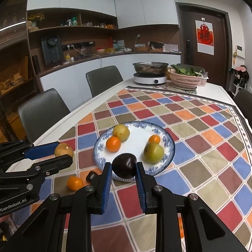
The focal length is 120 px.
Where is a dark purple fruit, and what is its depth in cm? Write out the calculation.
Pixel: (124, 165)
Opposite edges: (122, 179), (125, 152)
Span in pixels = √((125 − 122)² + (179 − 152)²) = 27 px
True span ≈ 2.7 cm
Depth = focal length × true span ÷ span in pixels = 120 × 2.7 ÷ 27 = 12.0 cm
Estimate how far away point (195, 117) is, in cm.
40.7
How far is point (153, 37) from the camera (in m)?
1.533
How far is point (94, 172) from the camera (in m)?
0.249
